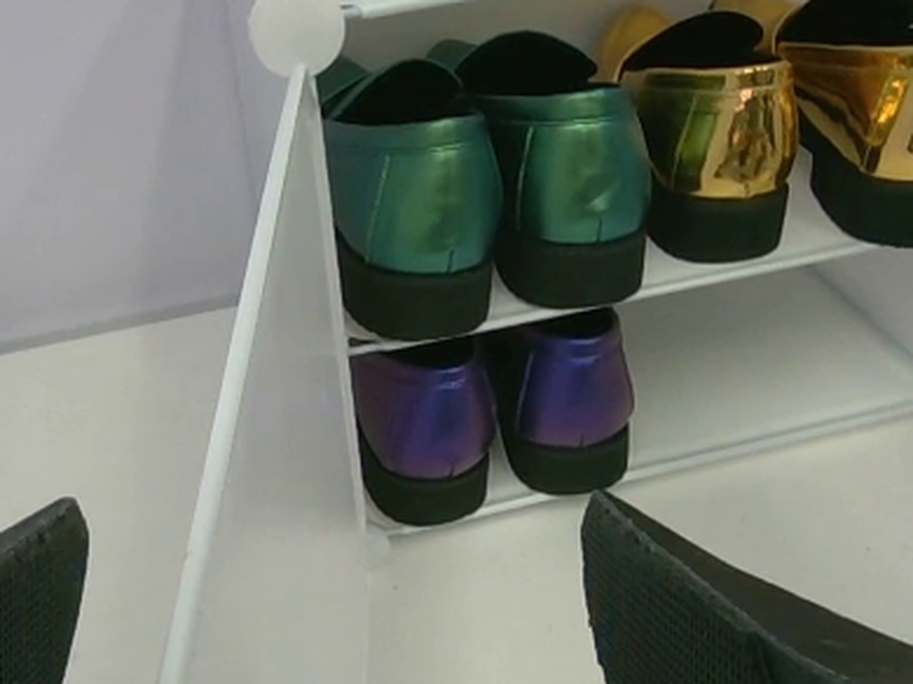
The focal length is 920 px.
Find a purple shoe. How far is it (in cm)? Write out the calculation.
Location: (565, 394)
Opposite edges: (501, 420), (631, 392)
Span in the image = sqrt((631 - 501)^2 + (420 - 392)^2) = 133 px
True span: about 7.7 cm
Distance from the camera = focal length * true span / span in the image = 920 * 7.7 / 133 = 53.3 cm
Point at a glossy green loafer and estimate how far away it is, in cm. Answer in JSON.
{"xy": [413, 179], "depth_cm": 41.6}
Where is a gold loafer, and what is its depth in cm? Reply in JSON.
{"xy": [897, 104], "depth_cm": 45.3}
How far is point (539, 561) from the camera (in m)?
0.545
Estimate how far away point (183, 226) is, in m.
0.725
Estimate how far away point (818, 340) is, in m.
0.641
